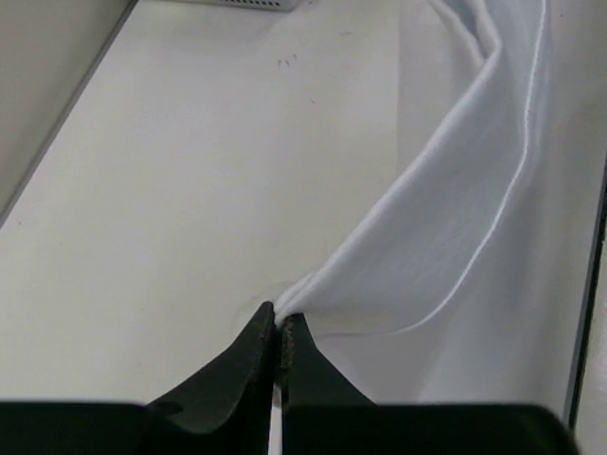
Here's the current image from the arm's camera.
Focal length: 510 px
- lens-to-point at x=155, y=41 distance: 30.5 inches.
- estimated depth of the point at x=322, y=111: 25.4 inches.
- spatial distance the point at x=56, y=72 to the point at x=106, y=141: 5.7 inches.
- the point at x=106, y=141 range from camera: 27.6 inches.
